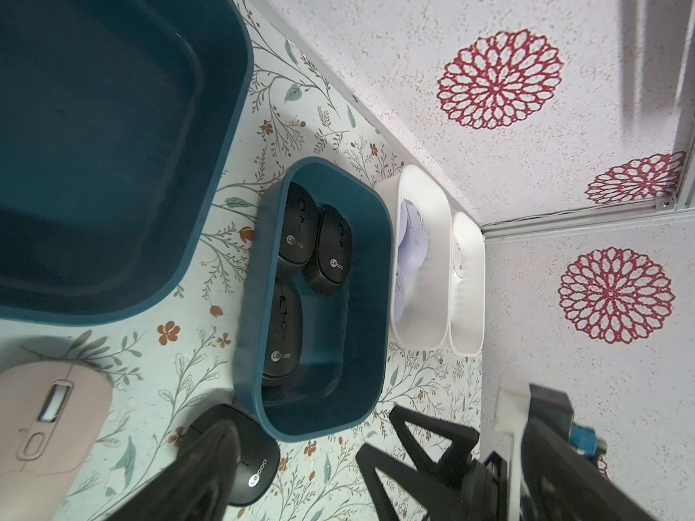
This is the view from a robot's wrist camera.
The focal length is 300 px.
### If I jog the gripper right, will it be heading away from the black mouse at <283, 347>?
Yes

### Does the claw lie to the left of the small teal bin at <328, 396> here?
No

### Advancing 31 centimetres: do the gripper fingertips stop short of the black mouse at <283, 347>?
No

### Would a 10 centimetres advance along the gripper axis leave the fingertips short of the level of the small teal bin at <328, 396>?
Yes

